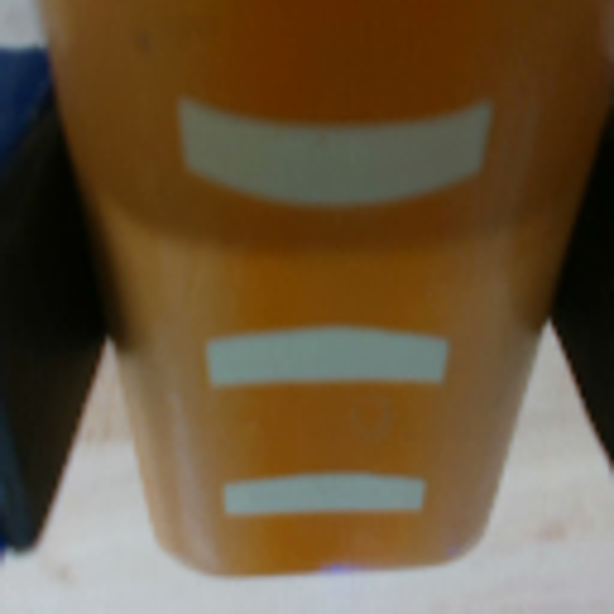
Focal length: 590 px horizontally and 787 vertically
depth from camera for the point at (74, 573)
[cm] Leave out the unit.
13.1
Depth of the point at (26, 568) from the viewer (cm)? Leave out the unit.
12.9
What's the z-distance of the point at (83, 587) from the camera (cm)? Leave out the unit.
13.4
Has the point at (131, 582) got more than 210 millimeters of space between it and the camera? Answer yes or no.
No.
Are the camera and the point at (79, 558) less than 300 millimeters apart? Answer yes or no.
Yes.
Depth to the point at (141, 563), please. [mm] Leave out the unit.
130
